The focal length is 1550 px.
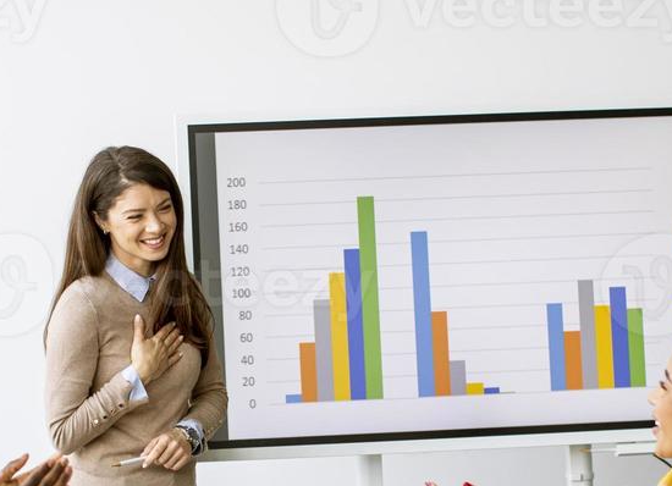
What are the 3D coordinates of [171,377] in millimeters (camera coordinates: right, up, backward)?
(-361, -297, -3387)

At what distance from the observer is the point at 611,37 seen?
4.26m

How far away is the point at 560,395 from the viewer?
367 centimetres

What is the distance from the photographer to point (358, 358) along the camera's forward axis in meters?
3.62

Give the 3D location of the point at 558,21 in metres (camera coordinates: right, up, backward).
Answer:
(0.61, 0.60, -4.24)

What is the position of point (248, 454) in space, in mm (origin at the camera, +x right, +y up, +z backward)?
(-202, -490, -3554)

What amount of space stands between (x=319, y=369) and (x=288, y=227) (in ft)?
1.11

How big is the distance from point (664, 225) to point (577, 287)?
259mm

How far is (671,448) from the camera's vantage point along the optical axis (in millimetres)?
2552

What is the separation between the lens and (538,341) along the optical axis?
3.66 m

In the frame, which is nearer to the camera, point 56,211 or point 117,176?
point 117,176

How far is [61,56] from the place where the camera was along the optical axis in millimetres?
4023

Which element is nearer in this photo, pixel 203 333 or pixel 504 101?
pixel 203 333

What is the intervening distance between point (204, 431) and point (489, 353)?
28.1 inches

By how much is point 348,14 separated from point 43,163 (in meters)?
0.89

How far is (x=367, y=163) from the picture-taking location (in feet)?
12.0

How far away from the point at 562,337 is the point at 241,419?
0.79 m

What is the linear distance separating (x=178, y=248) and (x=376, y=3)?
3.51 feet

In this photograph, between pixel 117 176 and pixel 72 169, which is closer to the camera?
pixel 117 176

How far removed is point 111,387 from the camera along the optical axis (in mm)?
3302

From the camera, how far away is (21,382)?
395 centimetres
